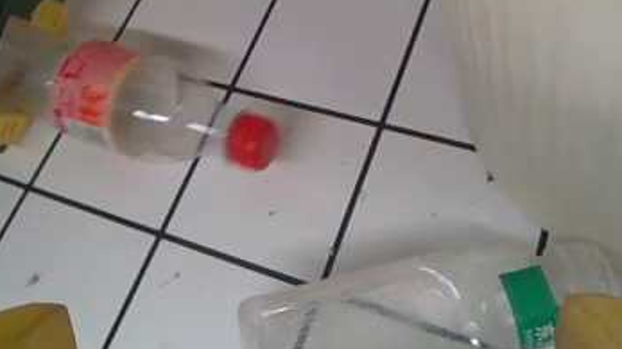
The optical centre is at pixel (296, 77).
(1) What is the camera-relative position of the green label, in millimeters, with the axes x right, y down, z forward?
Solution: (98, 97, 298)
